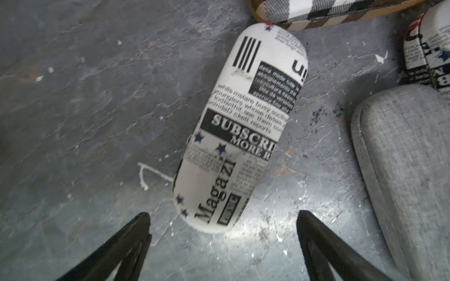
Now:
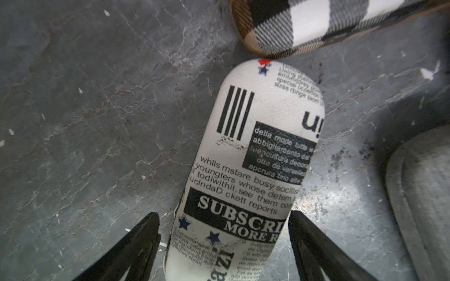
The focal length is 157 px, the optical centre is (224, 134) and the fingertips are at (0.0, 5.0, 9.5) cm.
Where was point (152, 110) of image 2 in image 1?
[176, 64]
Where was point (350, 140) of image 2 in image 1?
[327, 101]
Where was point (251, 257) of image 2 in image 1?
[248, 169]
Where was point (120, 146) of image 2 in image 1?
[145, 90]
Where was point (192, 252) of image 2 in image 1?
[202, 161]
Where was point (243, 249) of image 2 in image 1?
[243, 160]
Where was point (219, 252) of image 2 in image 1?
[224, 161]
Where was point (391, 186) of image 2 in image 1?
[354, 131]
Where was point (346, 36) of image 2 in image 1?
[325, 20]
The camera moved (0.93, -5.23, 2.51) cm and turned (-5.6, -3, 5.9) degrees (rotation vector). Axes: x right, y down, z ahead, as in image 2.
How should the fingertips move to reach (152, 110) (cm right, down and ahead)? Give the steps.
In image 1: (176, 64)
Lens distortion: small, but non-square pixels can throw off triangulation
Estimated depth ~ 11.1 cm
Right of the camera = (x - centre x) * depth / focal length = (152 - 224) * 11.1 / 157 = -5.1 cm
Down from the camera = (y - centre y) * depth / focal length = (110 - 134) * 11.1 / 157 = -1.7 cm
From the fingertips = (right, down, depth) - fingertips = (-5.1, -1.7, 11.1) - (0.0, 5.0, 9.5) = (-5.1, -6.7, 1.6) cm
Would the fingertips close on that exact spot? no
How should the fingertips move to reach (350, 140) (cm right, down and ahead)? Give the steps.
In image 1: (327, 101)
Lens distortion: small
With the camera's turn undone = (327, 101) rotated by (5.6, 3, -5.9) degrees = (337, 71)
Parallax in y = 71 - 140 = -69 px
Pixels from centre = 71 - 134 = -63 px
Depth = (focal length * move down - pixels from centre * move ahead) / parallax = (157 * (-5.23) - (-63) * 2.51) / (-69) = (-821.11 - (-158.13)) / (-69) = -662.98 / (-69) = 9.6 cm
Right of the camera = (x - centre x) * depth / focal length = (350 - 224) * 9.6 / 157 = 7.7 cm
Down from the camera = (y - centre y) * depth / focal length = (140 - 134) * 9.6 / 157 = 0.4 cm
From the fingertips = (right, down, depth) - fingertips = (7.7, 0.4, 9.6) - (0.0, 5.0, 9.5) = (7.7, -4.6, 0.1) cm
Would the fingertips close on that exact spot? no
